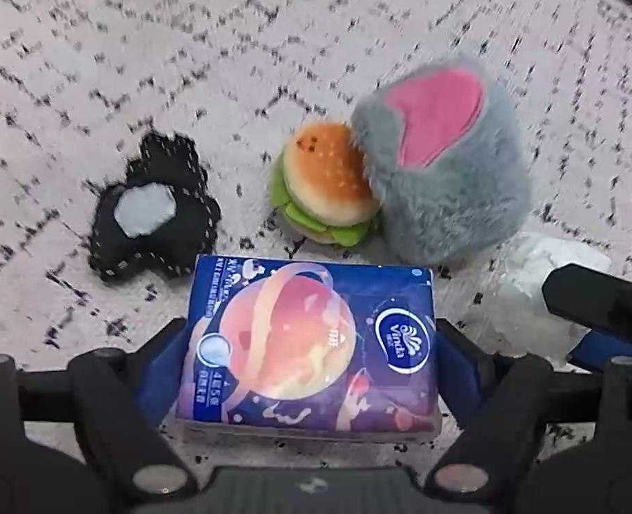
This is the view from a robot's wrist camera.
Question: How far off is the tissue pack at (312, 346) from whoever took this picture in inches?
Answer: That's 5.3 in.

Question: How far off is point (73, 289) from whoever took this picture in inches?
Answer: That's 7.7 in.

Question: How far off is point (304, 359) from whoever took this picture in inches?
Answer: That's 5.2 in.

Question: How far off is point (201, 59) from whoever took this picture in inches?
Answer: That's 10.2 in.

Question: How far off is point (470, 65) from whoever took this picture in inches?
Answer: That's 7.8 in.

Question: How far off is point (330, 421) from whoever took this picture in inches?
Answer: That's 5.0 in.

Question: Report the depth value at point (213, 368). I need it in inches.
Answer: Maybe 5.1 in.

